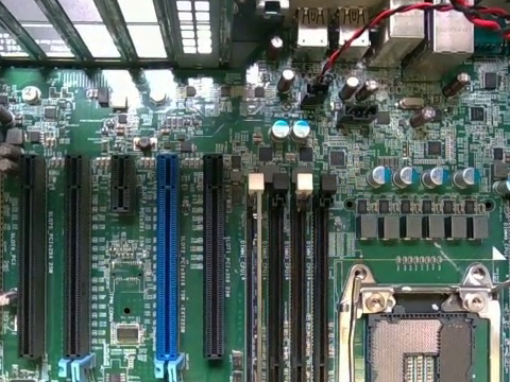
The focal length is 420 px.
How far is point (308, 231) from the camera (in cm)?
19.3
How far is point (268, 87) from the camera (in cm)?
19.5
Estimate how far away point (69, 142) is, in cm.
19.2
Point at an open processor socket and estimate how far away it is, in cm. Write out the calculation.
Position in the image: (418, 375)
Edges: (338, 368), (501, 366)
Span in the image = √((501 - 338)² + (368 - 366)²) = 163 px
True span ≈ 7.7 cm
Distance from the camera = focal length × true span / span in the image = 420 × 7.7 / 163 = 19.8 cm
